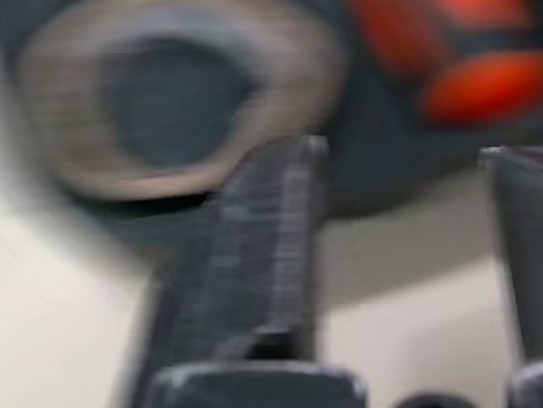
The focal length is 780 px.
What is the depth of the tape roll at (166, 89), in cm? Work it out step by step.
True span ≈ 6.3 cm
Edges: (24, 101), (344, 74)
Apparent span = √((344 - 24)² + (101 - 74)²) = 321 px
Depth = focal length × true span / apparent span = 780 × 6.3 / 321 = 15.3 cm
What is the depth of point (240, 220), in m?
0.077
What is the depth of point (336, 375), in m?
0.063
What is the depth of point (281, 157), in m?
0.099
